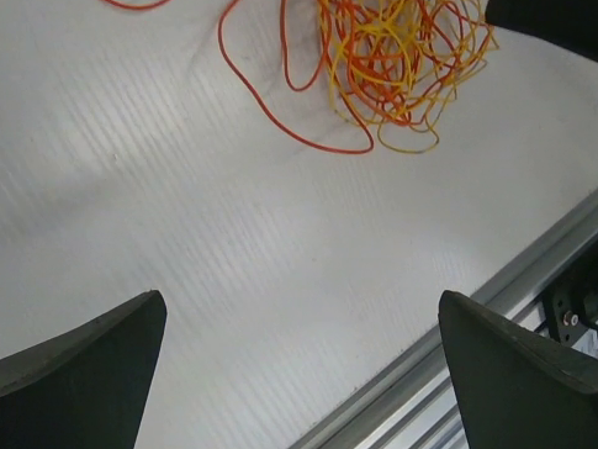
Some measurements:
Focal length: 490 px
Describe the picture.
A tangle of thin red-orange and yellow cords lies on a pale surface with a metallic edge, with dark gripper parts at the sides of the view.
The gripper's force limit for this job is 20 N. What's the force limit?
The gripper's force limit is 20 N.
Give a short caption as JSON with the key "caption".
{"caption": "Tangled cords on a pale work surface"}
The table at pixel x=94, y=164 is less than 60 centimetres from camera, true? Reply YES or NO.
YES
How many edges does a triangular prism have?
Nine edges
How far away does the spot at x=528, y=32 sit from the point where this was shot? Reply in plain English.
From where the picture was taken, the spot at x=528, y=32 is about 21.8 centimetres away.
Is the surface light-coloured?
Yes, the surface is a pale white or grey.
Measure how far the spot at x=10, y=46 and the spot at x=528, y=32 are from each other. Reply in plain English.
The distance separating the spot at x=10, y=46 and the spot at x=528, y=32 is roughly 22.4 centimetres.
